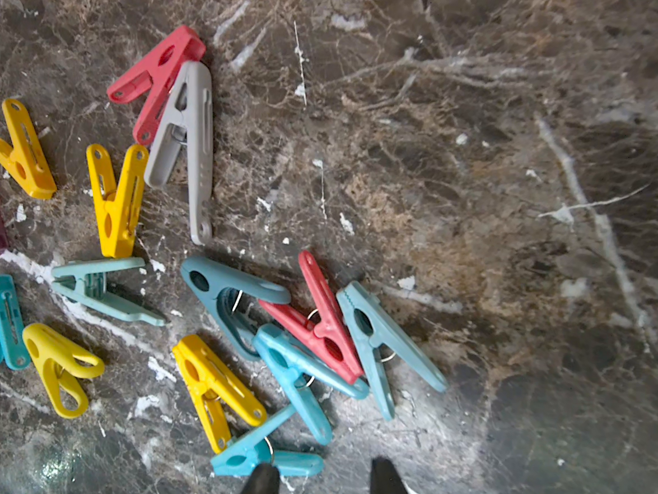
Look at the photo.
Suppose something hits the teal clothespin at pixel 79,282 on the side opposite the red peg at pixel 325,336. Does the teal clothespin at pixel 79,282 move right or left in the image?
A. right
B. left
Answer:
A
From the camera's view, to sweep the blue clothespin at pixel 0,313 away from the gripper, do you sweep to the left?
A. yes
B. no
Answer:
A
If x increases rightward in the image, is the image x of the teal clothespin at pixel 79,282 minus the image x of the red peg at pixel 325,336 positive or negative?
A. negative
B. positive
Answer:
A
